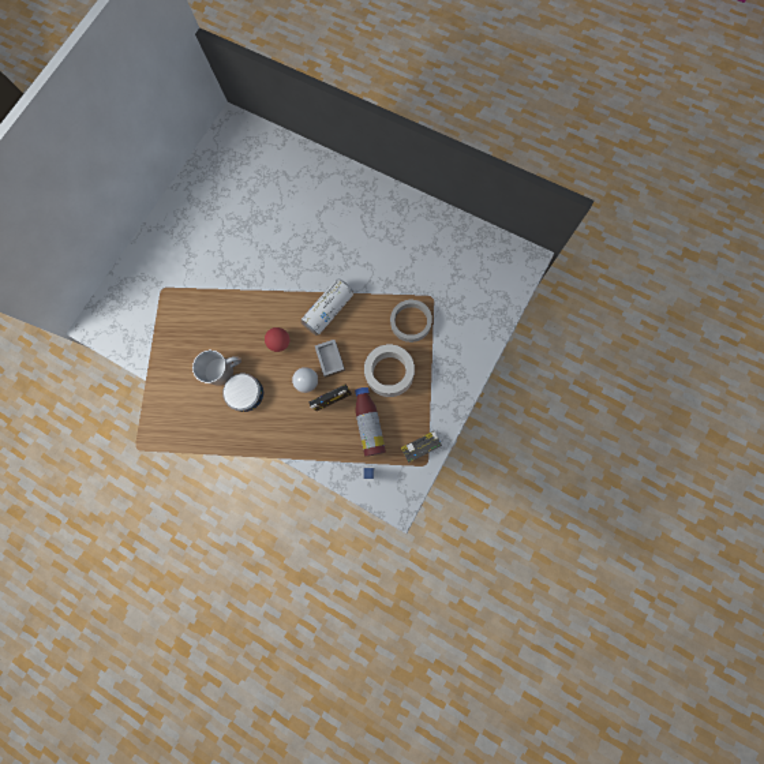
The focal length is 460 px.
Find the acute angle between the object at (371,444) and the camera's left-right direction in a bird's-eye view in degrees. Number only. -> 78
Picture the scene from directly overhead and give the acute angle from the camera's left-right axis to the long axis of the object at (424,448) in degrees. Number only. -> 27
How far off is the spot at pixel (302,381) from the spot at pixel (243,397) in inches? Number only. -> 6
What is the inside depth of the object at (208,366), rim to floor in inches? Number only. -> 2
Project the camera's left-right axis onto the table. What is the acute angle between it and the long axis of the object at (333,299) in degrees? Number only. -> 51
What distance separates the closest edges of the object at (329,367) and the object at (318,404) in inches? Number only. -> 2
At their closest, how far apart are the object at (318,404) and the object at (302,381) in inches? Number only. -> 1
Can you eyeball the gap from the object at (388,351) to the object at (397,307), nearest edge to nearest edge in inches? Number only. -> 1
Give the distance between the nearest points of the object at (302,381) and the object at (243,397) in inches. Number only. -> 3
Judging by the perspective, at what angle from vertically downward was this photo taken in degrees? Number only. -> 12
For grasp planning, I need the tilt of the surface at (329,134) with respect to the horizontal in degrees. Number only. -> 90
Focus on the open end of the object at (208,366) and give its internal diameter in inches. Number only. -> 3
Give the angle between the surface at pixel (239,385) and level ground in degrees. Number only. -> 0
